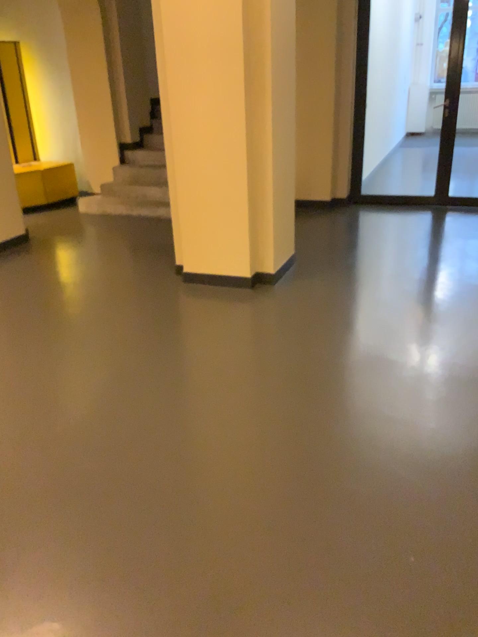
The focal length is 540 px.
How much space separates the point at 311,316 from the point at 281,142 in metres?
1.29

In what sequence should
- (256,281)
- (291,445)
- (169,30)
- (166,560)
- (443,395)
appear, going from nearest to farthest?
(166,560), (291,445), (443,395), (169,30), (256,281)

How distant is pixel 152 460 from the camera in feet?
7.00

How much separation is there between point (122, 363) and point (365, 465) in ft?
4.72

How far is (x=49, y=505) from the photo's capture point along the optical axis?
6.31ft

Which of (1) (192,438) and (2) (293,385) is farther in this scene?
(2) (293,385)

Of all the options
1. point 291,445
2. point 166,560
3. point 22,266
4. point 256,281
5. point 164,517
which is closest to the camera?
point 166,560

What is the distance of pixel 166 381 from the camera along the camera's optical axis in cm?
273

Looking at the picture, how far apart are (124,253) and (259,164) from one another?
1.72 m

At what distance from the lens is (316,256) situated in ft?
14.7

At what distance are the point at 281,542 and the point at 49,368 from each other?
1.68 m

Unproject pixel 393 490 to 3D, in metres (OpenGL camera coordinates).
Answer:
(0.56, -0.64, -1.94)

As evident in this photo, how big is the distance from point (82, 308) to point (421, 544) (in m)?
2.65

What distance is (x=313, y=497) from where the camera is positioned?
1.91 metres

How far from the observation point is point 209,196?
3.70 m

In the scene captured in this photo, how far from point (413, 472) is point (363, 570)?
1.69ft

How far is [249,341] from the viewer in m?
3.10

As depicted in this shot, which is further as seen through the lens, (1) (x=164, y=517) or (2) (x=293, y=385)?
(2) (x=293, y=385)

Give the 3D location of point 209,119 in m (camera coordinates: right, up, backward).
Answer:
(-0.19, 1.25, -3.50)

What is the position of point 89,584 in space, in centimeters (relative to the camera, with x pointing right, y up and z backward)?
(-44, -82, -161)

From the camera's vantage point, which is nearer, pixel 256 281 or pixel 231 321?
pixel 231 321

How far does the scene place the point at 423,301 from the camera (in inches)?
138

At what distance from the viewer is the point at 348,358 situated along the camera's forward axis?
9.34ft
